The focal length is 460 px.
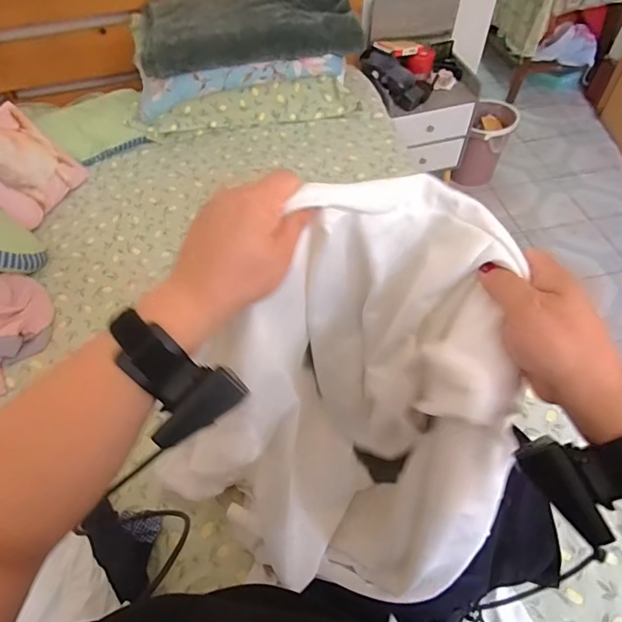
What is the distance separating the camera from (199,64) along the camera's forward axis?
55.00 inches

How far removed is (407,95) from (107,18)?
1056mm

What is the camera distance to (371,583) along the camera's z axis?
1.933 ft

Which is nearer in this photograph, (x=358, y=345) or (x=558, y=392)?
(x=558, y=392)

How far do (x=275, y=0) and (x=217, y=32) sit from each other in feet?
0.77

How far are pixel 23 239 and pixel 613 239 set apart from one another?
2122 millimetres

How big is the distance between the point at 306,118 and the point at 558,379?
1.47 meters

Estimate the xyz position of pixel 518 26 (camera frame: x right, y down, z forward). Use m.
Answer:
(0.973, -1.339, 2.473)

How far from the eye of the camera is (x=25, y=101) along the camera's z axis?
5.456ft

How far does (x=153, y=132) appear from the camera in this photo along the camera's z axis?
1.51 meters

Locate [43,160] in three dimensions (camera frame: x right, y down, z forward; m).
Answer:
(-0.755, -0.419, 1.295)

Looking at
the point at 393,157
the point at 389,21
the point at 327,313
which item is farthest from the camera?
the point at 389,21

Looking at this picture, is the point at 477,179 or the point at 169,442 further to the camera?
the point at 477,179

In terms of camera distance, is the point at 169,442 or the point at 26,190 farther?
the point at 26,190

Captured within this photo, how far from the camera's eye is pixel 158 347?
28.4 cm

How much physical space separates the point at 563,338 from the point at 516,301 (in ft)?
0.12

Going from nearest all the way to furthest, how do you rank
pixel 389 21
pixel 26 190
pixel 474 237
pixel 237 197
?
pixel 237 197 → pixel 474 237 → pixel 26 190 → pixel 389 21

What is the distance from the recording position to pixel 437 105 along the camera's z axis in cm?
190.5

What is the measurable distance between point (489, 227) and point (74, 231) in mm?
1227

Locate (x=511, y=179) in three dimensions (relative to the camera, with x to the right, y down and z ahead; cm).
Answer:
(87.8, -56.6, 222.6)

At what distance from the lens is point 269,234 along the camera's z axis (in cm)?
30.9

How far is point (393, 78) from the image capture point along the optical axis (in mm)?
1827

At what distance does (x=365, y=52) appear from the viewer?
1.90 meters
